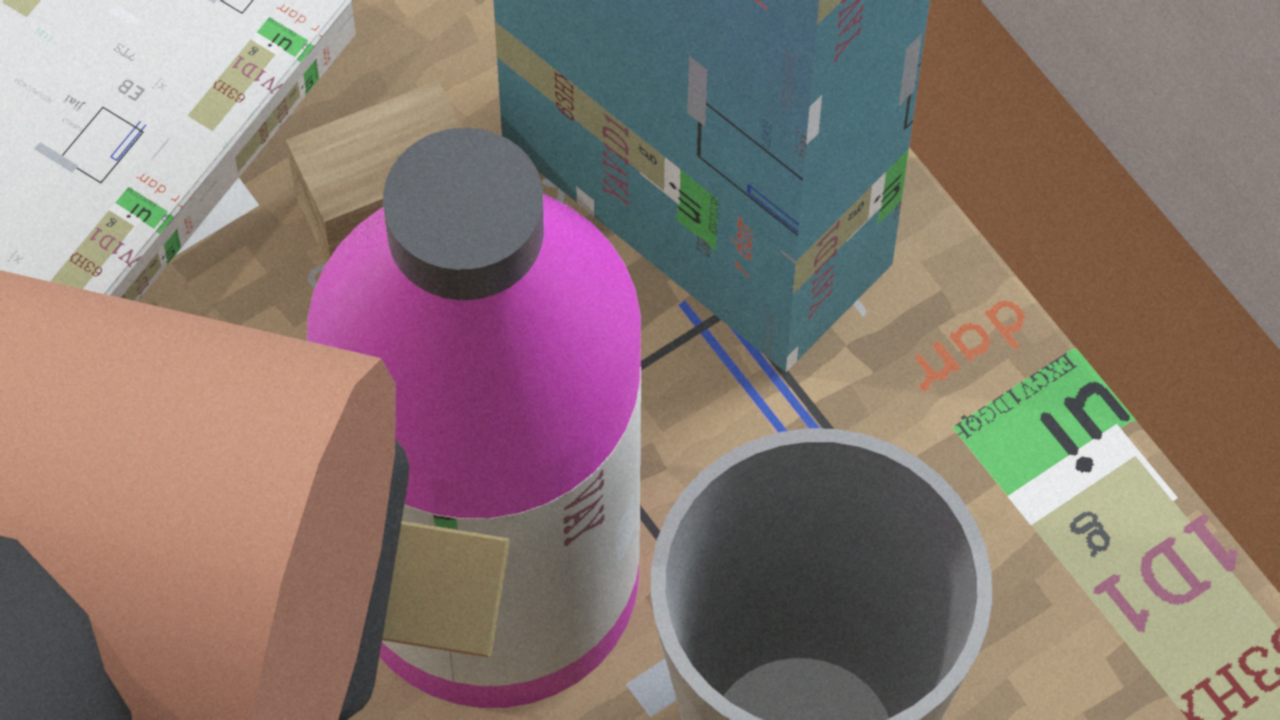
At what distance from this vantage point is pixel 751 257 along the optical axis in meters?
0.86

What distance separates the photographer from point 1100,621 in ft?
2.85

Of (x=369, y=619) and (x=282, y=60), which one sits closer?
(x=369, y=619)

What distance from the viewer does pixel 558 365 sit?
2.404ft

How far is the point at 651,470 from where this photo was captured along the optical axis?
88.3 centimetres

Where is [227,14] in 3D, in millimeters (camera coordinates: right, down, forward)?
(-100, -84, 916)

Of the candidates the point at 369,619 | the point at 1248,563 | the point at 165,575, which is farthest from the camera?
the point at 1248,563

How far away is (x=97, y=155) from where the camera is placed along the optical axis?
89.9 cm

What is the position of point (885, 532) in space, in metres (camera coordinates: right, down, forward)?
(0.052, 0.037, 0.798)

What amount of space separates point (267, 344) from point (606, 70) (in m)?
0.34

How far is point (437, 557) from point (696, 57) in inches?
6.58

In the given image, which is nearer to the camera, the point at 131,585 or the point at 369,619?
the point at 131,585

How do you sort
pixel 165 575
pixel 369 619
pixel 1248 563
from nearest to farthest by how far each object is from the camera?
pixel 165 575 → pixel 369 619 → pixel 1248 563

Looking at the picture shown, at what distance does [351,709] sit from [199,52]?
0.980 feet

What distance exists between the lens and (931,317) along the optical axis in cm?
90.0

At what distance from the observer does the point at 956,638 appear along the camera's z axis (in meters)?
0.78

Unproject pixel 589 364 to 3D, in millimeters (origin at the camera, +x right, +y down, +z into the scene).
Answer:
(-10, 1, 739)

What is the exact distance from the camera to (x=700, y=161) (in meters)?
0.84

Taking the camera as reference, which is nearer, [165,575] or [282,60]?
[165,575]

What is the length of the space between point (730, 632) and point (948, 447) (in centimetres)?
8.4

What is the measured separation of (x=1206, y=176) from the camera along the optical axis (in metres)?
1.63

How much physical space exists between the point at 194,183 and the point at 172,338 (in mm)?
397

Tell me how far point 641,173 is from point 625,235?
0.04 metres
